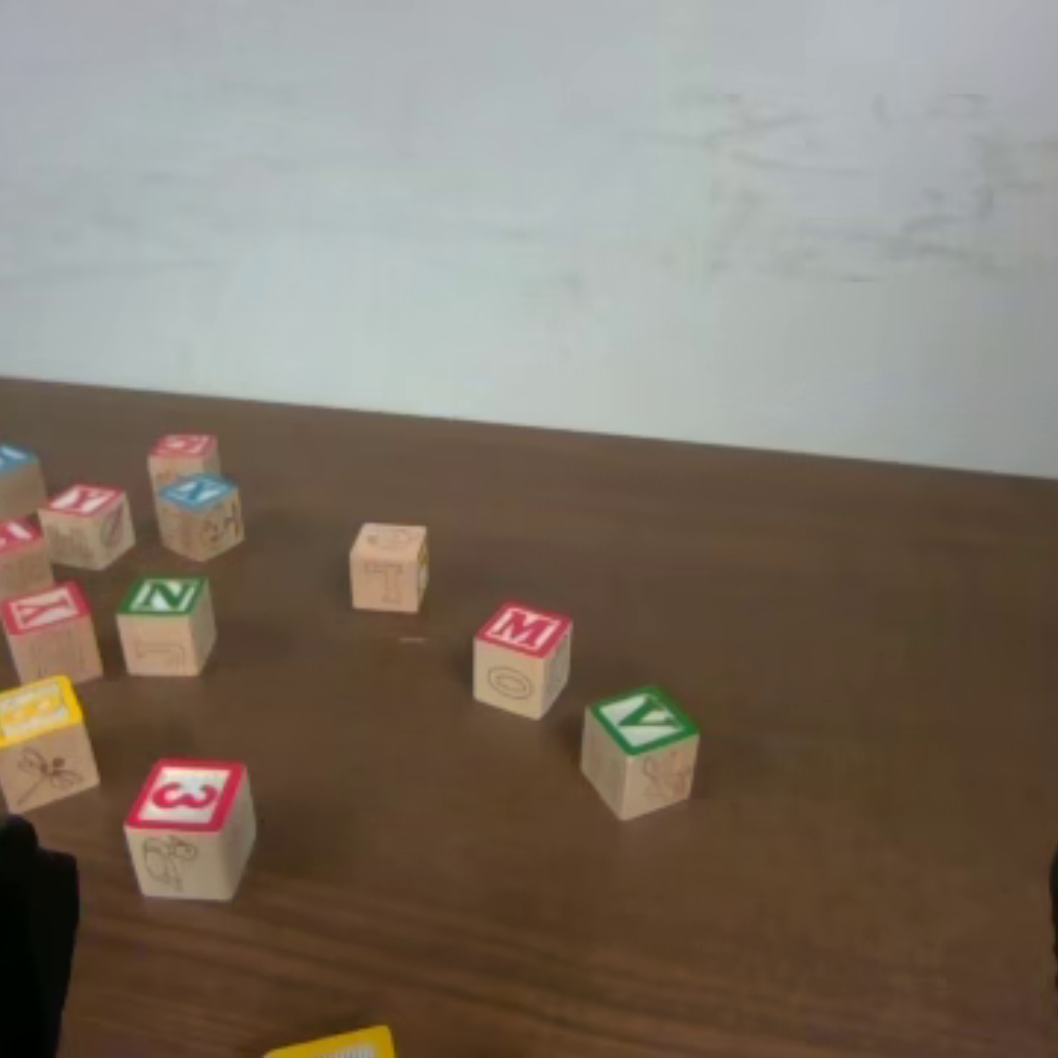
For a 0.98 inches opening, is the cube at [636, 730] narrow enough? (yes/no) no
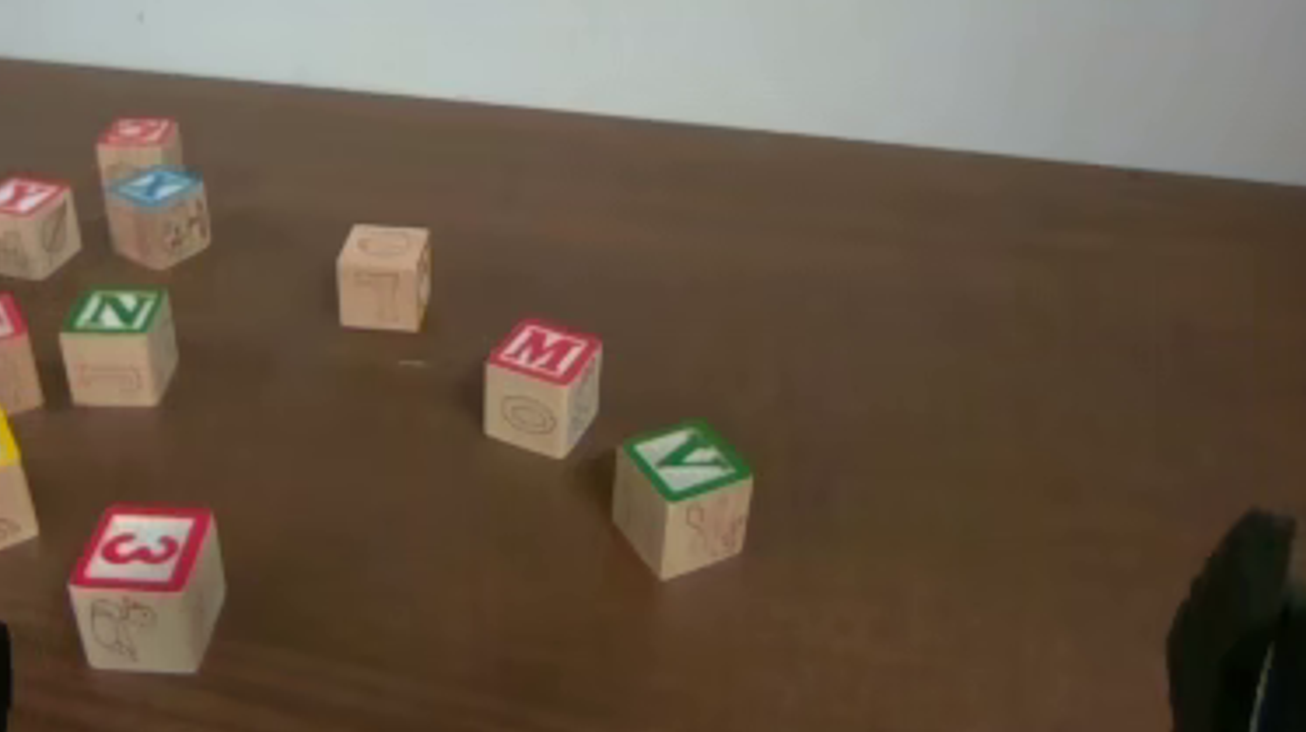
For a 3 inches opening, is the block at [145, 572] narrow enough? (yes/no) yes
